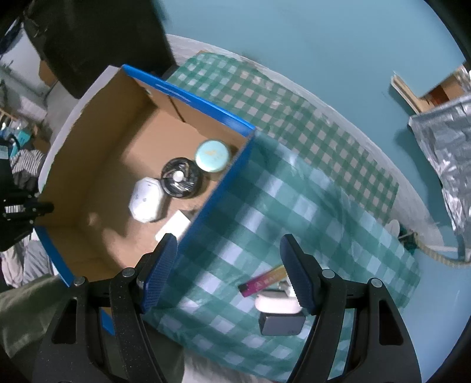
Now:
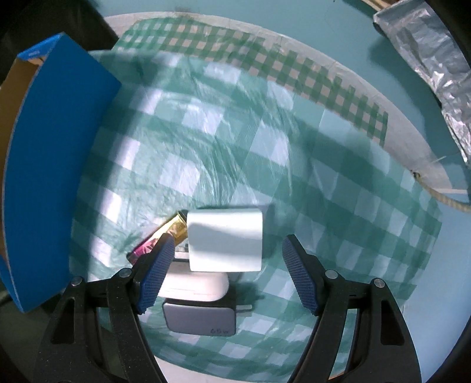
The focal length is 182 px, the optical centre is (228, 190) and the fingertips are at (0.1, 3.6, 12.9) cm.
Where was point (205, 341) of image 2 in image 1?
[266, 344]
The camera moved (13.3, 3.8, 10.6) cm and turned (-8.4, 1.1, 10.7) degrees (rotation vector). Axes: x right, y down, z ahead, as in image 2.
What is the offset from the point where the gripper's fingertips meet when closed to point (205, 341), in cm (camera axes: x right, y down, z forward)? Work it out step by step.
In image 1: (266, 344)
Lens distortion: too large to triangulate
Depth ≈ 16.3 cm
Right of the camera ≈ -2.7 cm
Down from the camera ≈ 18.3 cm
From the fingertips = (right, down, depth) − fingertips = (-2.7, 18.3, 16.3) − (0.1, 3.6, 12.9) = (-2.8, 14.7, 3.4) cm
Would closing now pinch that exact spot? no
